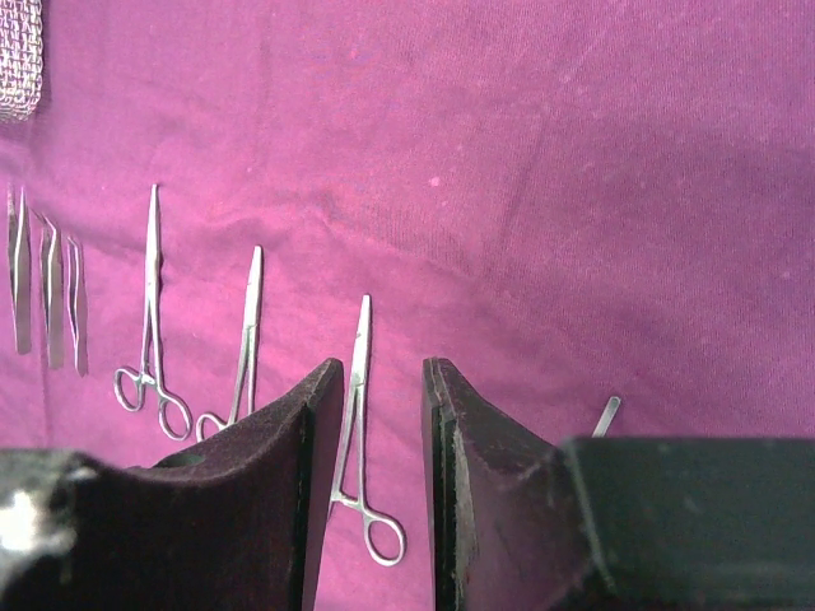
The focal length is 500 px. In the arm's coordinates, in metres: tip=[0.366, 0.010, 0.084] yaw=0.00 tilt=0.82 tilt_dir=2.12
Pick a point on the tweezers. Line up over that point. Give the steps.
Tweezers: at (18, 223)
Where the gripper would land: (464, 322)
Offset right in the picture ~ -0.330 m
Offset up in the picture ~ 0.034 m
Picture right, in the arm's axes = (cos(yaw), sin(yaw)) = (cos(0.00), sin(0.00)) = (1.000, 0.000)
Picture up, in the arm's axes = (-sin(yaw), cos(yaw)) = (0.000, 1.000)
Move = offset right * picture right + offset up * picture up = -0.330 * (1.000, 0.000) + 0.034 * (0.000, 1.000) = (-0.330, 0.034) m
Target = tip + move = (0.366, 0.010) + (-0.330, 0.034) = (0.036, 0.044) m
Distance to move = sqrt((-0.330)**2 + 0.034**2) = 0.332 m
Lined up already (within 0.02 m)? 0.332 >= 0.02, so no
